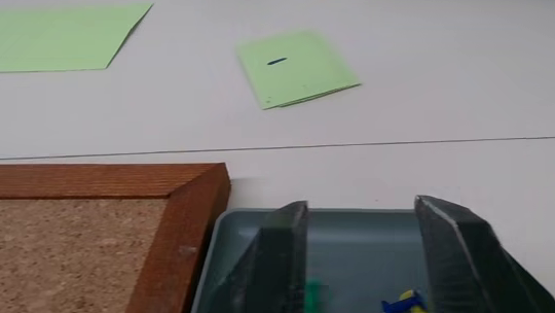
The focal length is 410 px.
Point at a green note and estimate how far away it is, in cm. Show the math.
Position in the image: (293, 67)
Endpoints: (249, 79), (338, 55)
Apparent size = sqrt((338 - 249)^2 + (79 - 55)^2) = 92 px
True size: about 6.2 cm
Distance = focal length * true size / apparent size = 410 * 6.2 / 92 = 27.6 cm
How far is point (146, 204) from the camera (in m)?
0.16
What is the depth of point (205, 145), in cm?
20.7
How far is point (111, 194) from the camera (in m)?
0.16
